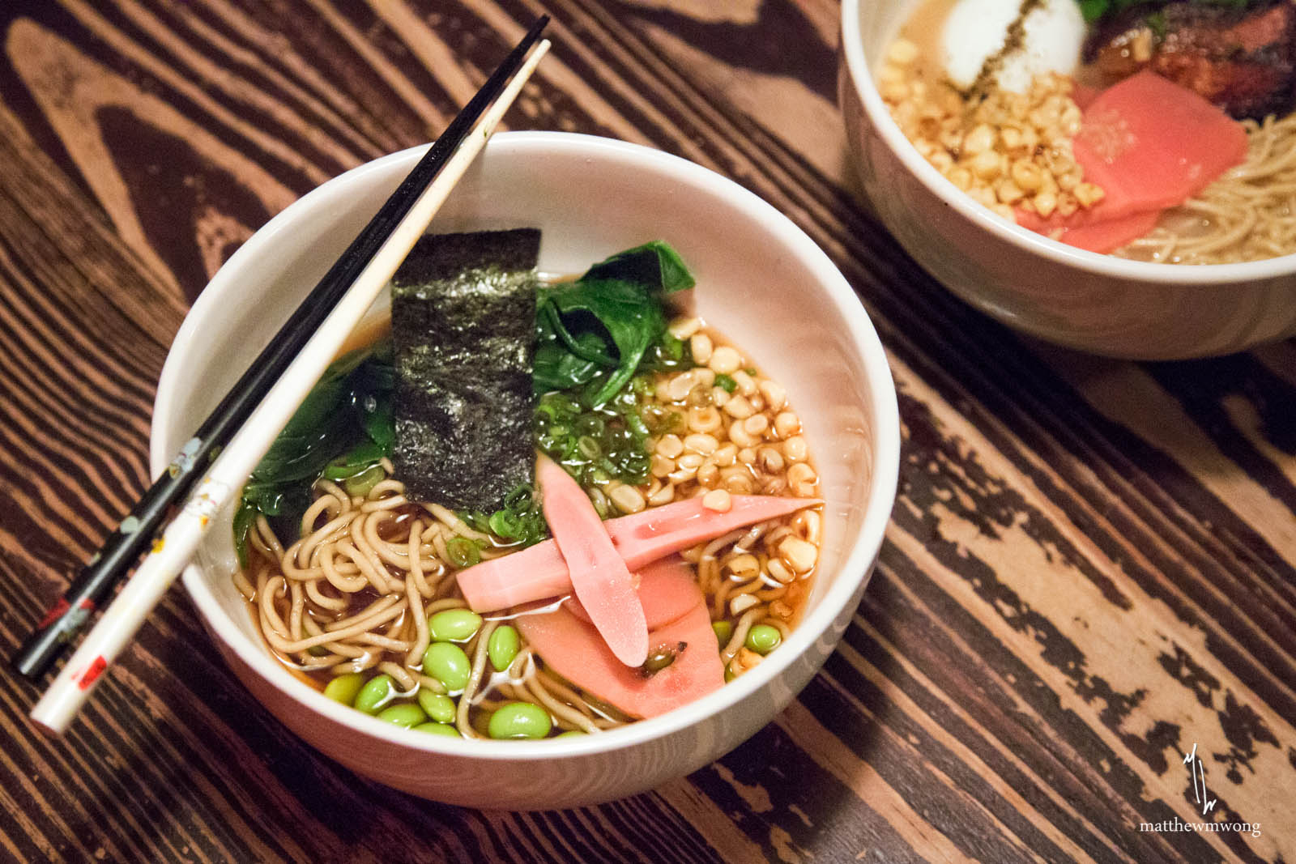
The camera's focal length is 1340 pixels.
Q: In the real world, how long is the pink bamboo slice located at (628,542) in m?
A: It comes to about 0.099 meters.
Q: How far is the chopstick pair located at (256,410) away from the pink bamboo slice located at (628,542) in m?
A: Around 0.109 meters, point to point.
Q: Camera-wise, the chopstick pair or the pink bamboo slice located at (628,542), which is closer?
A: The chopstick pair is closer to the camera.
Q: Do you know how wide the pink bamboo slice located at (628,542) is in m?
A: 0.014 meters or so.
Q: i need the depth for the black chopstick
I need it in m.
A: I'd estimate 0.302 meters.
